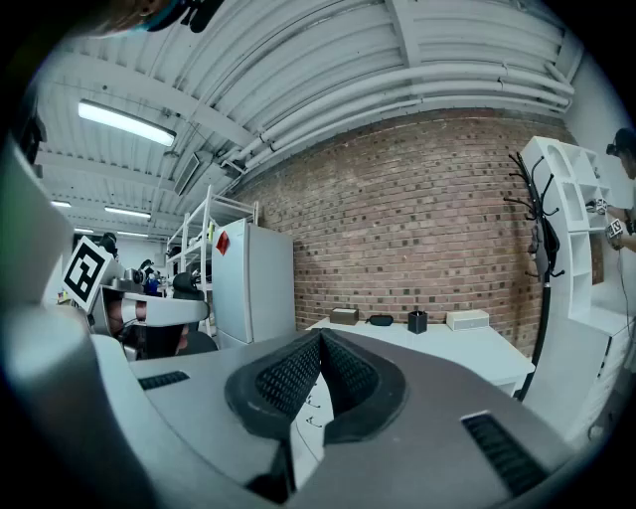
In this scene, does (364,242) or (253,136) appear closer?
(364,242)

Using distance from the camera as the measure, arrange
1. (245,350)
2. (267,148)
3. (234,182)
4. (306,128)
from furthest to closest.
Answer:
(234,182) > (267,148) > (306,128) > (245,350)

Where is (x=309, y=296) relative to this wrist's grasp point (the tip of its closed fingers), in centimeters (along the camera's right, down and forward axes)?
(-10.4, 33.4, 124.4)

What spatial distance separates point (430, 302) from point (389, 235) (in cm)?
57.6

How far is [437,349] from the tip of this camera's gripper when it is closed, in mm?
835

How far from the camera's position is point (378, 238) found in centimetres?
109.9

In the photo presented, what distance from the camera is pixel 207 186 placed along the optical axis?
1887mm

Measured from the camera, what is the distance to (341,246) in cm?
123.6

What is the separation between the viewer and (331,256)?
1.273 meters

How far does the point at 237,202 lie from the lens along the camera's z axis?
1.497 meters

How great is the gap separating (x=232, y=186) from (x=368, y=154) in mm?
1935

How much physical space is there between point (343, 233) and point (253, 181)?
5.156ft

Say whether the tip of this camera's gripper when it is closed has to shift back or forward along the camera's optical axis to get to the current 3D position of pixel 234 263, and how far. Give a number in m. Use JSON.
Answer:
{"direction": "forward", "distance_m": 0.841}

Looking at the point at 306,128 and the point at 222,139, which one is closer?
the point at 306,128

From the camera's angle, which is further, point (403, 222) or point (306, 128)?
point (306, 128)

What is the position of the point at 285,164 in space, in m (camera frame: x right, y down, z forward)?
(-0.432, -1.088, 1.620)

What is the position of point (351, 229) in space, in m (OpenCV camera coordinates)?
(0.243, -0.211, 1.204)

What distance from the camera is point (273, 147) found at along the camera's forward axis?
1.384 m

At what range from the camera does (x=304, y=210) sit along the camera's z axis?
56.51 inches

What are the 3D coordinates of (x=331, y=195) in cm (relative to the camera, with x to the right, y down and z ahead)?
(8.9, -54.2, 130.6)

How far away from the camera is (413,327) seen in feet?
2.547

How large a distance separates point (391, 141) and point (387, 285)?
4.050ft

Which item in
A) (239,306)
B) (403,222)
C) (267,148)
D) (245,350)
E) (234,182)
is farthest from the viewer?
(234,182)

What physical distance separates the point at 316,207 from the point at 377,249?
678mm

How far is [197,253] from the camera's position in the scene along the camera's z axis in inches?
56.63

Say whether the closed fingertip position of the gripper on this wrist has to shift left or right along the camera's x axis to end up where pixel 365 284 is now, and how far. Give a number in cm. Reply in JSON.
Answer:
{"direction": "right", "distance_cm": 34.5}
